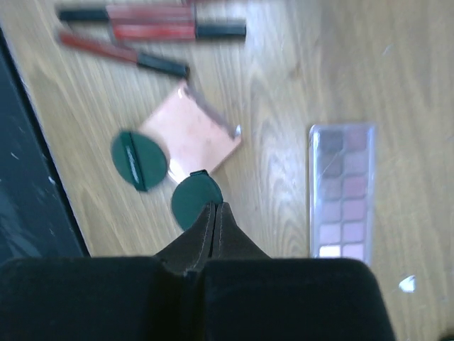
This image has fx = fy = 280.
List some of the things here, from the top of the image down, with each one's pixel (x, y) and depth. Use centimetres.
- red lip gloss tube: [194, 30], 20.7 cm
- red lip gloss tube: [142, 60], 21.1 cm
- eyeshadow palette: [342, 156], 23.2 cm

